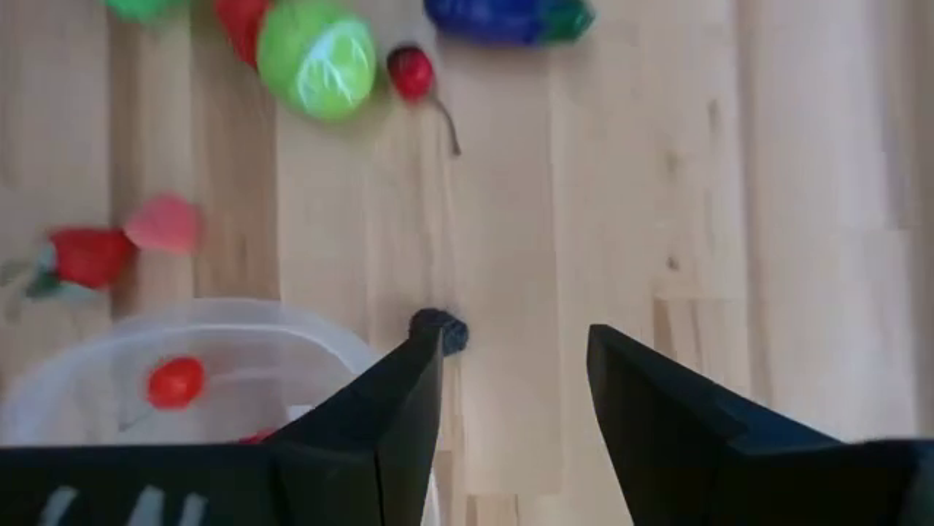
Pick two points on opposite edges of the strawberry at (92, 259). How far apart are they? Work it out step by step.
True size ≈ 2.8 cm
Endpoints: (92, 228), (92, 288)
Size in the image = 288 − 228 = 60 px
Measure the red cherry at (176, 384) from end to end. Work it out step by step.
True size ≈ 2.4 cm
Endpoints: (176, 358), (176, 409)
Size in the image = 409 − 358 = 51 px
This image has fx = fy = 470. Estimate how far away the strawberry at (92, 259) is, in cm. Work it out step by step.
Distance = focal length × true size ÷ size in the image = 470 × 2.8 ÷ 60 = 21.9 cm
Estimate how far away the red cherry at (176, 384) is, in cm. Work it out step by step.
Distance = focal length × true size ÷ size in the image = 470 × 2.4 ÷ 51 = 22.1 cm
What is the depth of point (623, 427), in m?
0.085
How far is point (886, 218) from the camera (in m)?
0.221
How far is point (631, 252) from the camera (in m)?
0.228
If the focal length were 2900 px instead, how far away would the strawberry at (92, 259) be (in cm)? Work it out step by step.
Distance = focal length × true size ÷ size in the image = 2900 × 2.8 ÷ 60 = 135.3 cm
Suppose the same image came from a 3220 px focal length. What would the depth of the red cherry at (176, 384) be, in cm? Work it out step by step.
Distance = focal length × true size ÷ size in the image = 3220 × 2.4 ÷ 51 = 151.5 cm
